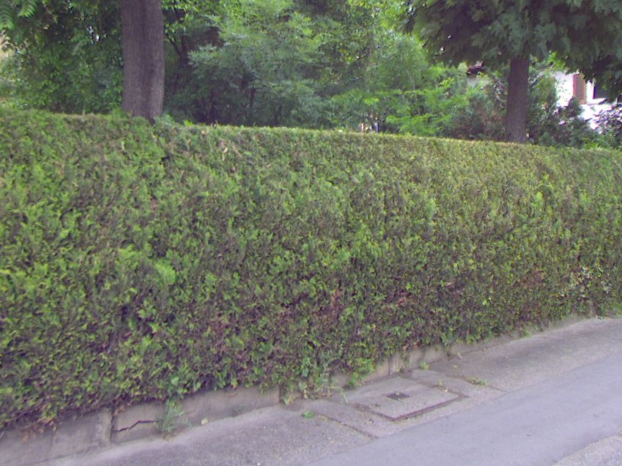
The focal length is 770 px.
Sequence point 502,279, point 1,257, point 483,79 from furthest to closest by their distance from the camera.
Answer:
point 483,79
point 502,279
point 1,257

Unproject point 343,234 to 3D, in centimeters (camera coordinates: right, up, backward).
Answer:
(19, -1, -479)

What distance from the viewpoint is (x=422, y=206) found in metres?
5.36

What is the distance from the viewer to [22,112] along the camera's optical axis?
10.9 ft

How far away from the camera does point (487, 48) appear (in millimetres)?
6850

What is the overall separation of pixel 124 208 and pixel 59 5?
8.99 m

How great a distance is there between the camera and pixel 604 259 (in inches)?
308

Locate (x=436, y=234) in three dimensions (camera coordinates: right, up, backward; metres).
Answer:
(0.87, -0.01, -5.52)

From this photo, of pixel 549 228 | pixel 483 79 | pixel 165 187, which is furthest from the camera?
pixel 483 79

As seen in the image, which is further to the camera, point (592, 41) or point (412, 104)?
point (412, 104)

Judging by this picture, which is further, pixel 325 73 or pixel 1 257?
pixel 325 73

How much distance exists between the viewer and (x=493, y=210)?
600cm

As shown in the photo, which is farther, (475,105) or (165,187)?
(475,105)

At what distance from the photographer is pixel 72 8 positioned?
11730 mm

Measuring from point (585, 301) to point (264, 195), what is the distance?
4.51 m

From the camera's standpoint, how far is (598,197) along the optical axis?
737 cm

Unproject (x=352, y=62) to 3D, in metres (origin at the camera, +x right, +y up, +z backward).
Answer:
(0.67, 2.72, -12.69)

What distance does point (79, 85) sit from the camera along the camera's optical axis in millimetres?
11930

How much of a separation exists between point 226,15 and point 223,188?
770 centimetres

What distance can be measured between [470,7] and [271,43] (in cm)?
591

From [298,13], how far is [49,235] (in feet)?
25.6

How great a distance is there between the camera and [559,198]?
266 inches

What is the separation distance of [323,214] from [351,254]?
36 centimetres
